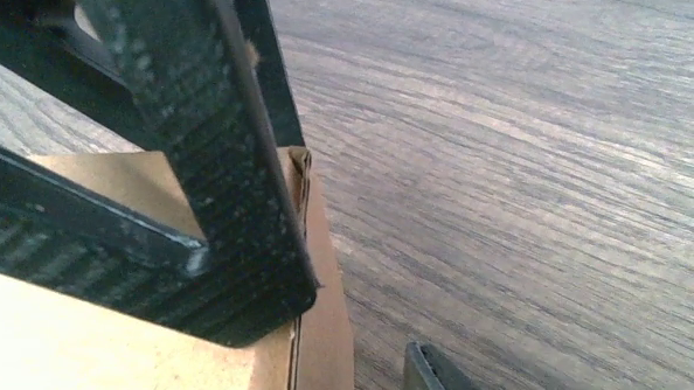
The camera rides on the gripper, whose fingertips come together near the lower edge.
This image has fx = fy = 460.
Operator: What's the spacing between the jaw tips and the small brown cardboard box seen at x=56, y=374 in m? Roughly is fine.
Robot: 0.05 meters.
